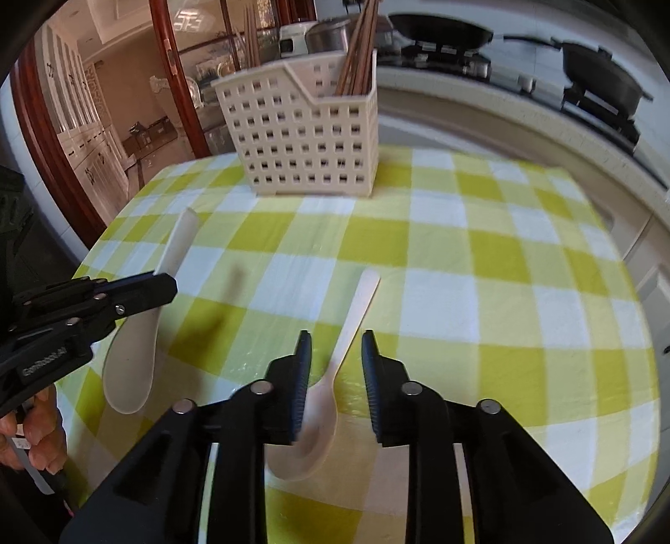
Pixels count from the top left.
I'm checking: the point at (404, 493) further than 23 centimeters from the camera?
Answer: no
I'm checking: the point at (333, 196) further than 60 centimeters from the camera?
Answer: no
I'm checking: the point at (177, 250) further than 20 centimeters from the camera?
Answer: no
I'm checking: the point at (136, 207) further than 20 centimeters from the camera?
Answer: yes
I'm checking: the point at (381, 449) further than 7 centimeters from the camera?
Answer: yes
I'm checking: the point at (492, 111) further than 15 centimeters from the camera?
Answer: yes
